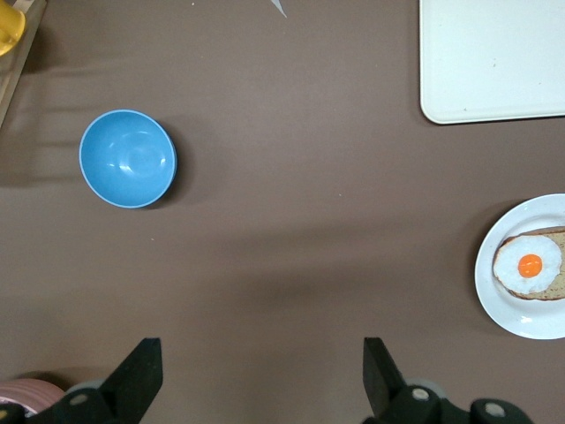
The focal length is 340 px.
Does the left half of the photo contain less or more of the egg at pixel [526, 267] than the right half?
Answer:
less
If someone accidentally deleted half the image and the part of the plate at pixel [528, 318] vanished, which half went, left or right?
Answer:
right
